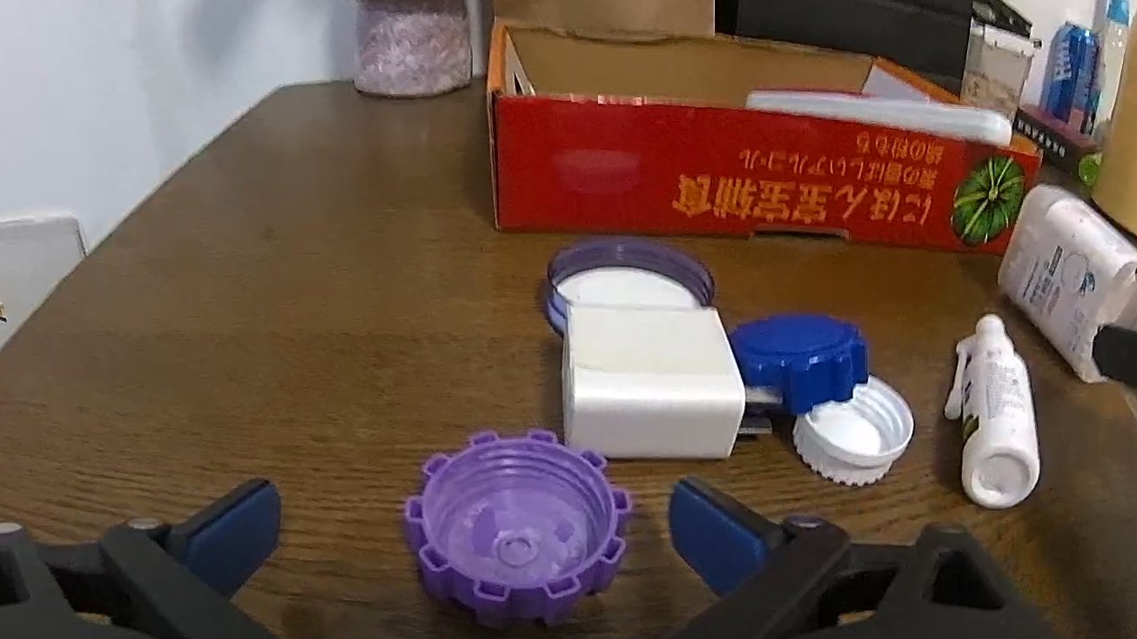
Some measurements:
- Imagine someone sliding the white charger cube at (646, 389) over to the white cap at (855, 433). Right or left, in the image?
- right
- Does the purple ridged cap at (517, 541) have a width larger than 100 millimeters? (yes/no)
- no
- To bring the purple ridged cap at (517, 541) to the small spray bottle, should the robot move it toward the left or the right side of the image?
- right
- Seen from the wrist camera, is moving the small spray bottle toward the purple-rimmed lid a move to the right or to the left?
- left
